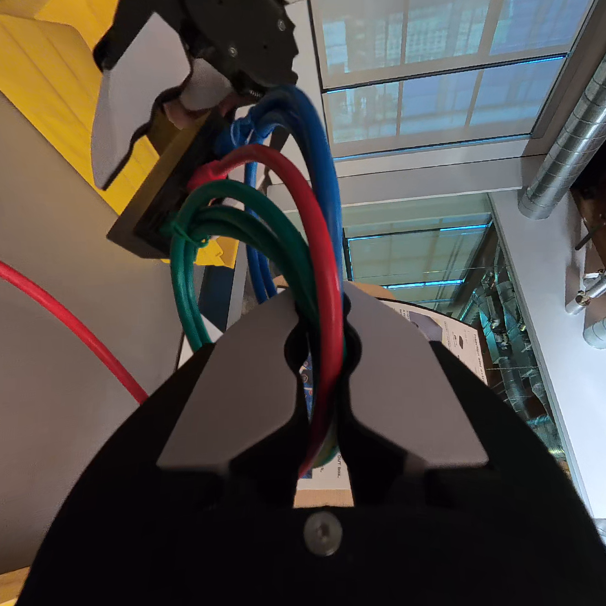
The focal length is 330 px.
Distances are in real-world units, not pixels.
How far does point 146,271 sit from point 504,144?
3.856 meters

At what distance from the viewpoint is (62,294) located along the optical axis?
32.8 centimetres

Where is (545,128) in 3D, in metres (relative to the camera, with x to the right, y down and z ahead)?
(2.346, -1.670, 2.991)

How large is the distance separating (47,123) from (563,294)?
11.439 ft

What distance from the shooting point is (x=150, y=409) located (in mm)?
78

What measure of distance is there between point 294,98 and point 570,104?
3.987m

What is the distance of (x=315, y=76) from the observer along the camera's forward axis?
9.061 feet

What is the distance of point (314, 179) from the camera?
0.331 ft

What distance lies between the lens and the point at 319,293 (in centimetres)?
9.3

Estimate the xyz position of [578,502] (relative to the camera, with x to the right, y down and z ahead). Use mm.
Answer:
(49, 35, 54)

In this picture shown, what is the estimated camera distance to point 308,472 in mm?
420

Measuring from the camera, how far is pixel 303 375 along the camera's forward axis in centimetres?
45.7

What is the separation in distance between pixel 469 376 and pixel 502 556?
4.2cm

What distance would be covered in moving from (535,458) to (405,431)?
2.5cm

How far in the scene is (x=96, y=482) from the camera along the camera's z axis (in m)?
0.064

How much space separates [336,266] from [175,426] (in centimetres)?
5.9

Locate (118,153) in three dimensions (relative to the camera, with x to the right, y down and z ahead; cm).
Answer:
(-9.2, -7.5, 17.5)

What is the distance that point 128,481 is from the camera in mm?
63
